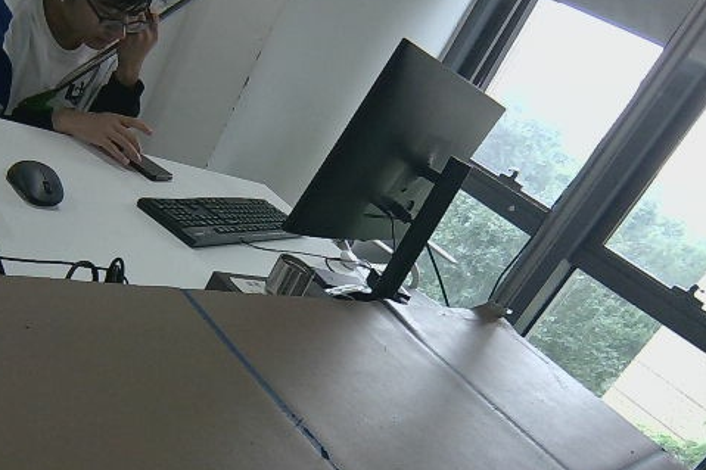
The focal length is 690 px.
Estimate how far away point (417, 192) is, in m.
1.262
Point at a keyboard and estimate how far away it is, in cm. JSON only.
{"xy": [212, 220], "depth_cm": 128.3}
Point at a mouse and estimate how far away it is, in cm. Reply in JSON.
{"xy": [36, 184], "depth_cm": 102.0}
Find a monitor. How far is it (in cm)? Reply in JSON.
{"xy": [389, 151], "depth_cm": 107.5}
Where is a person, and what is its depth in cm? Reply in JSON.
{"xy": [36, 55], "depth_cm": 128.5}
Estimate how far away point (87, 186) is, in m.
1.173
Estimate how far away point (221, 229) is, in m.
1.259
